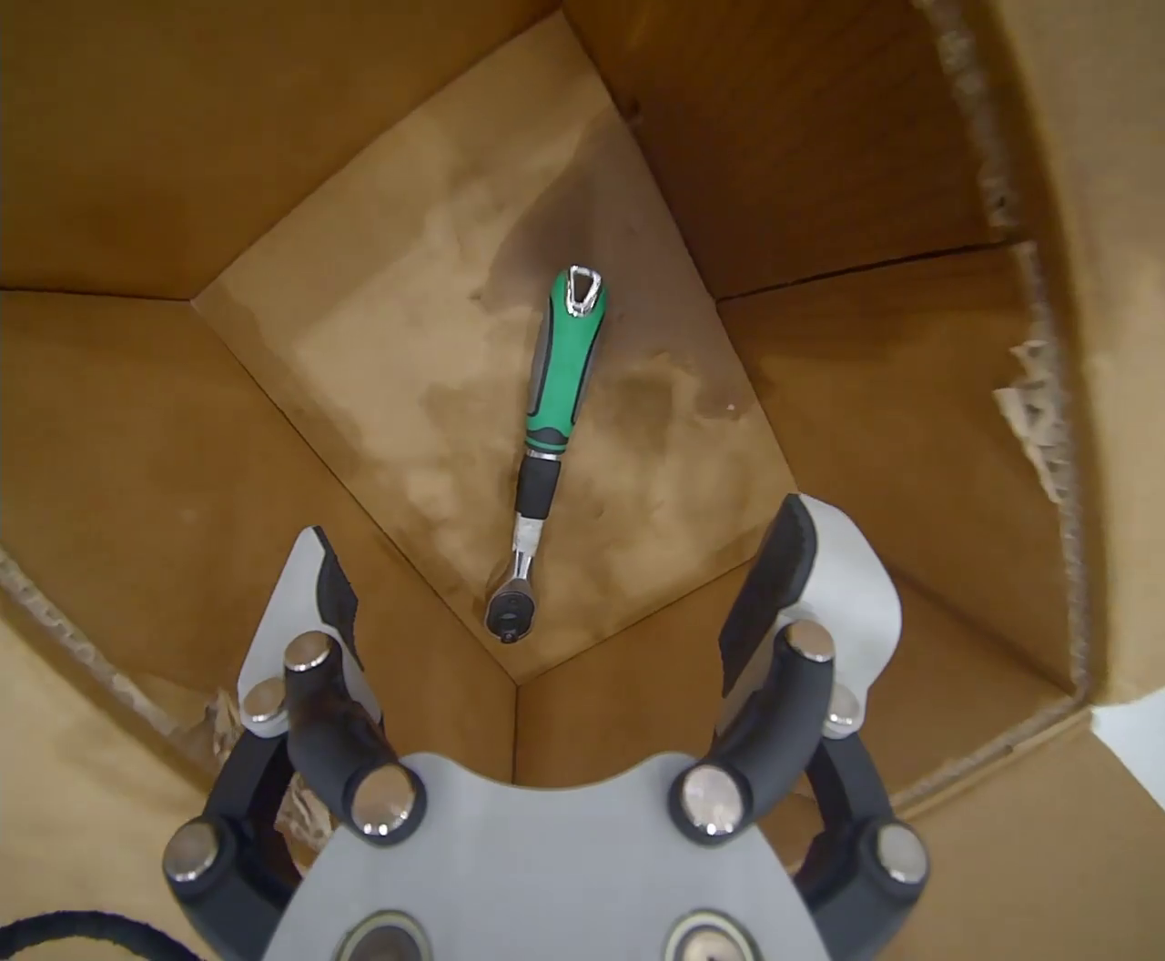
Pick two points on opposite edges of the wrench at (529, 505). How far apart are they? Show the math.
Actual size ≈ 20.1 cm
Edges: (498, 638), (585, 267)
Apparent size = √((585 - 498)² + (638 - 267)²) = 381 px
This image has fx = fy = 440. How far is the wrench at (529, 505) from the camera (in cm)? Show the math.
Depth = focal length · actual size / apparent size = 440 · 20.1 / 381 = 23.2 cm
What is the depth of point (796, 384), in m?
0.190
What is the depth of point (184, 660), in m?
0.121
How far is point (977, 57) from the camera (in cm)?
6.5
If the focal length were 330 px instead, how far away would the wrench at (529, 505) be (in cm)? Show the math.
Depth = focal length · actual size / apparent size = 330 · 20.1 / 381 = 17.4 cm
